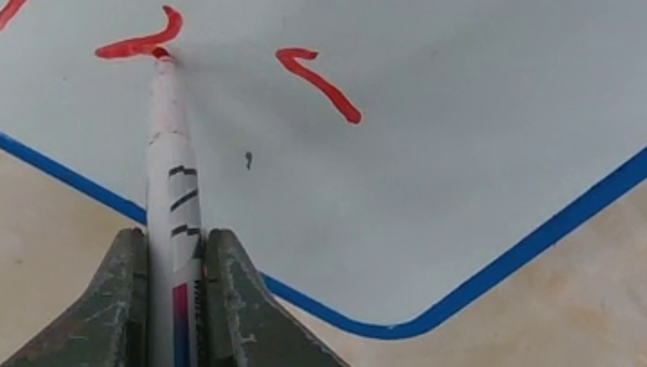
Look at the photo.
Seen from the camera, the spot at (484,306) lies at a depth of 0.30m.
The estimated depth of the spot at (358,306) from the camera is 0.24m.
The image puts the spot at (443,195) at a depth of 0.20m.
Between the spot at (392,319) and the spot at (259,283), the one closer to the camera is the spot at (259,283).
